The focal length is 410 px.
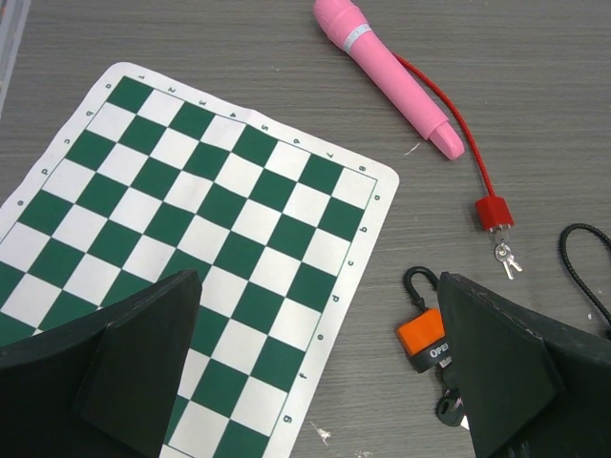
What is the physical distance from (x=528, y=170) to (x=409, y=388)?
26.6 centimetres

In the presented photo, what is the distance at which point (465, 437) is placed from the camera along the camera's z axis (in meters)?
0.345

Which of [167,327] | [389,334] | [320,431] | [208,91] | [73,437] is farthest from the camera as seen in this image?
[208,91]

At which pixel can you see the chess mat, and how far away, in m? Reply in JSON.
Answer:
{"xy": [159, 191], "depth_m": 0.409}

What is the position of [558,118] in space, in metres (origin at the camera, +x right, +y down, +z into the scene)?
(0.292, -0.127, 0.460)

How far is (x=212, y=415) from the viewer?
1.131 ft

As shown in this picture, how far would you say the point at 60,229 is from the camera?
393 mm

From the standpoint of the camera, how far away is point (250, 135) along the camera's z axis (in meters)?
0.434

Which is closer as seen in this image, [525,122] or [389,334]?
[389,334]

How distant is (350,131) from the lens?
0.442 meters

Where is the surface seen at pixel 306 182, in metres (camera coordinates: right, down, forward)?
(0.002, -0.047, 0.419)

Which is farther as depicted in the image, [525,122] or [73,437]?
[525,122]

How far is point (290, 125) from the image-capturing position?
1.449ft

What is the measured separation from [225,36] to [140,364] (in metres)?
0.456

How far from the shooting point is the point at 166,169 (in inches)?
16.44

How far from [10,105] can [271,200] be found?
0.291 metres

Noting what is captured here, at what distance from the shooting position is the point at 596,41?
50.2 centimetres

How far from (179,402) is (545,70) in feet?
1.762
